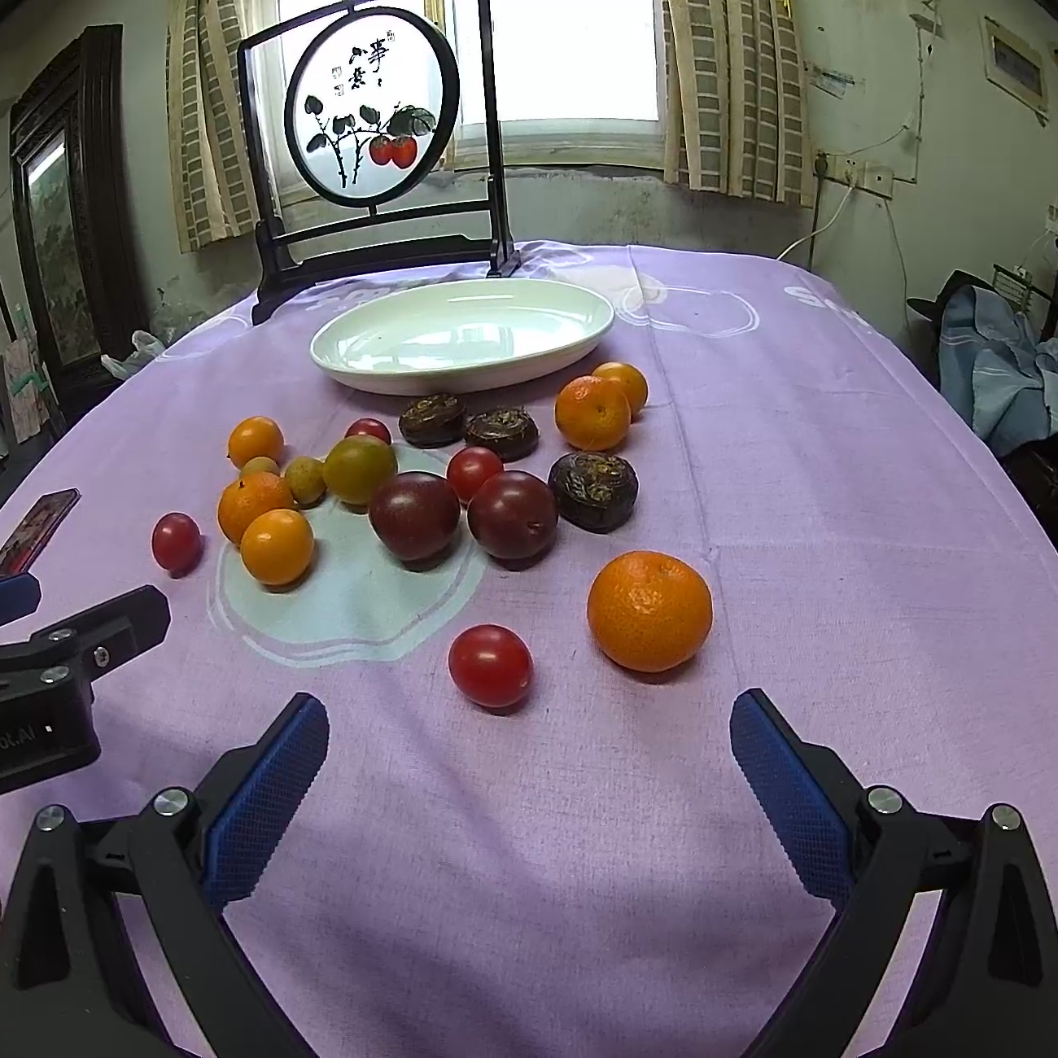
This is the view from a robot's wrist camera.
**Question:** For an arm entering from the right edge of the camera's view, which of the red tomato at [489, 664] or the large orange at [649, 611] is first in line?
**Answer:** the large orange

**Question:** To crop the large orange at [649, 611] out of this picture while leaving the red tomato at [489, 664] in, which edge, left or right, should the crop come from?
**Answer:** right

